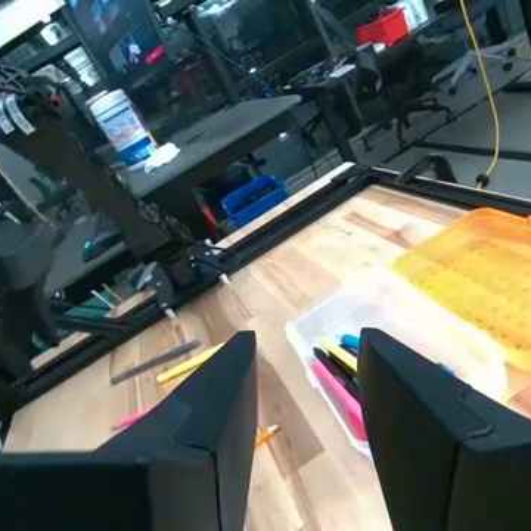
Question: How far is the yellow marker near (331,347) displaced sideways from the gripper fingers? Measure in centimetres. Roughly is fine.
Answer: 6 centimetres right, more or less.

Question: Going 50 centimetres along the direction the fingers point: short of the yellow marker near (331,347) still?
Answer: no

